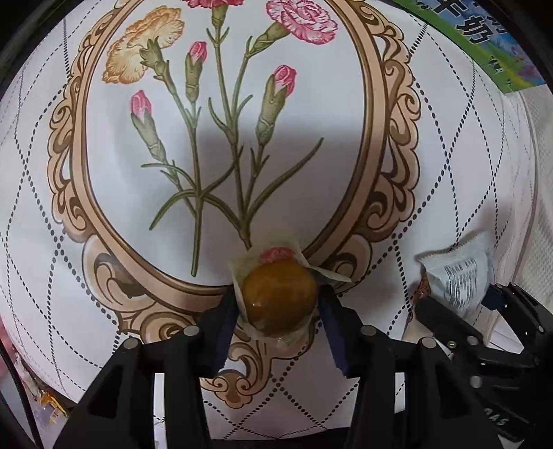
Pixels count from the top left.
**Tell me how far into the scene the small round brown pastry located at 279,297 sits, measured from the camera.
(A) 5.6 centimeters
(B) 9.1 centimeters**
(B)

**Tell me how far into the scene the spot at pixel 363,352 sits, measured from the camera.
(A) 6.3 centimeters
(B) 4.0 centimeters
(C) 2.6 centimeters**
(A)

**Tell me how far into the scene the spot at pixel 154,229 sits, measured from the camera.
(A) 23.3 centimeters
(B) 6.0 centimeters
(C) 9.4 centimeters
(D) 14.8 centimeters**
(C)

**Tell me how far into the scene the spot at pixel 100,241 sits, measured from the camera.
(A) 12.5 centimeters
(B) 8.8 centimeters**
(B)

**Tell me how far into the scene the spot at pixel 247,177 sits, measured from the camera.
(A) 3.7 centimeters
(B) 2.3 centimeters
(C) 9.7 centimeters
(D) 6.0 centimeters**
(C)

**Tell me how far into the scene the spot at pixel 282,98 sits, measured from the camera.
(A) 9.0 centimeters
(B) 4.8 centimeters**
(A)

